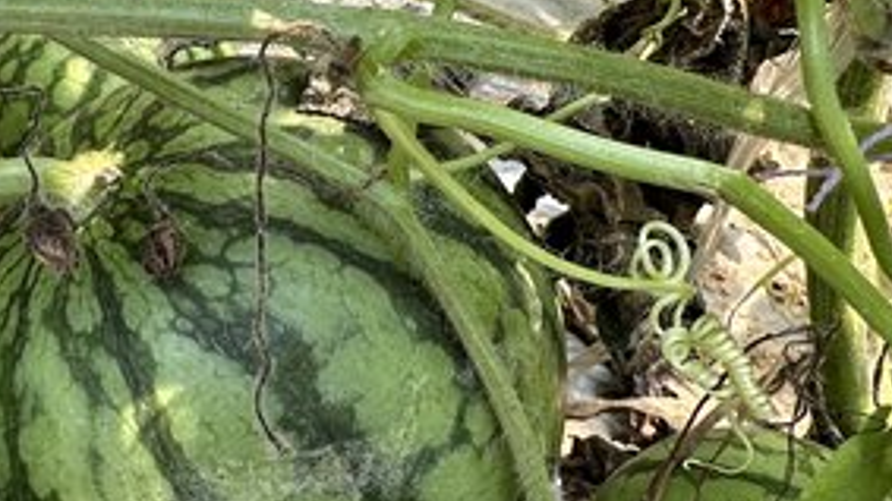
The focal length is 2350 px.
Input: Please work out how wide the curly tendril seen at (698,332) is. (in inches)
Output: 0.7 in
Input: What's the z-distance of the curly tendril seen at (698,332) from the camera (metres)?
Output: 0.594 m
